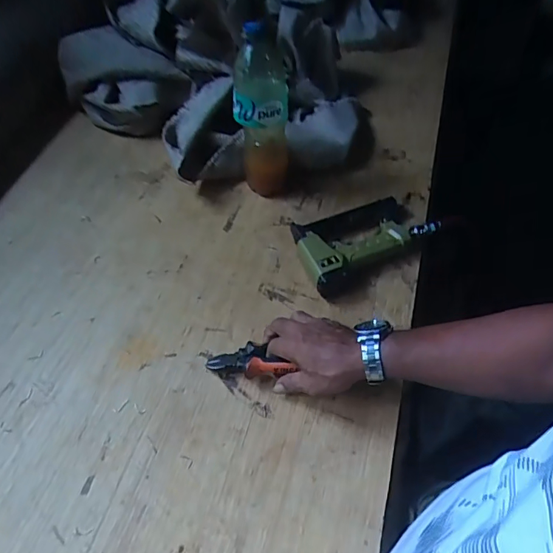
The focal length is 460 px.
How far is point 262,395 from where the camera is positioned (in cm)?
57.5

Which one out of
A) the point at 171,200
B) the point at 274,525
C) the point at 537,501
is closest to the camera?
the point at 537,501

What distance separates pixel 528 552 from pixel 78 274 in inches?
25.51

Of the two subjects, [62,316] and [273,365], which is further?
[62,316]

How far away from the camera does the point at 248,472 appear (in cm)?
52.0

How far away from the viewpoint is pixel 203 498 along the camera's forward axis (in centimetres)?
50.2

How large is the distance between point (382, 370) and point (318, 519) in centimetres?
17.0

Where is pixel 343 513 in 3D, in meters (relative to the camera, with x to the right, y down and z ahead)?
(0.071, 0.251, 0.483)

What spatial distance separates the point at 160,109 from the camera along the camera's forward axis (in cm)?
87.0

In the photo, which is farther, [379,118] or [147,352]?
[379,118]

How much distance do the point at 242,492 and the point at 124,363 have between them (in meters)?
0.229

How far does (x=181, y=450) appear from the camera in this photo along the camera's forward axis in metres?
0.536

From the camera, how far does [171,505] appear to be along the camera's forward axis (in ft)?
1.634

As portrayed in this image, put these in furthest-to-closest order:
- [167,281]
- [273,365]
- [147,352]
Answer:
[167,281], [147,352], [273,365]

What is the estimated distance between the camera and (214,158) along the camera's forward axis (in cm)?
78.6

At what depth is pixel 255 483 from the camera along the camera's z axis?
0.512 m

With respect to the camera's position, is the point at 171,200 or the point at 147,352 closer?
the point at 147,352

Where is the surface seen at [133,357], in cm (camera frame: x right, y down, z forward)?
(-19.2, 10.8, 61.2)

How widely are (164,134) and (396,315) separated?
0.476m

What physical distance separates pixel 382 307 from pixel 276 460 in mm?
256

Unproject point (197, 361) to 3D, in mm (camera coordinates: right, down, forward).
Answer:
(-105, 113, 604)

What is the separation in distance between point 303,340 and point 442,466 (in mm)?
895

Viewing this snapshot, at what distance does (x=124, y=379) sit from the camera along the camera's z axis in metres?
0.591
